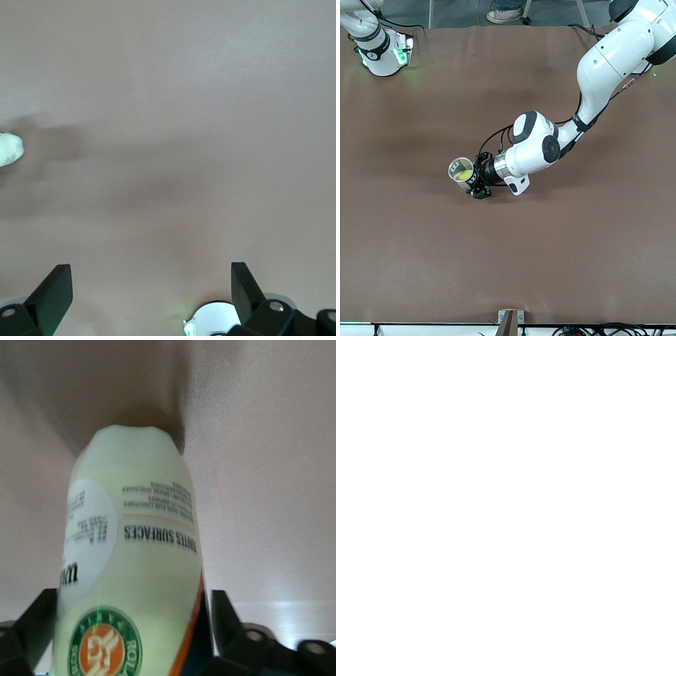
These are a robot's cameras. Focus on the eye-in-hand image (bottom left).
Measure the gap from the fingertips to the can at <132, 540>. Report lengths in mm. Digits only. 61
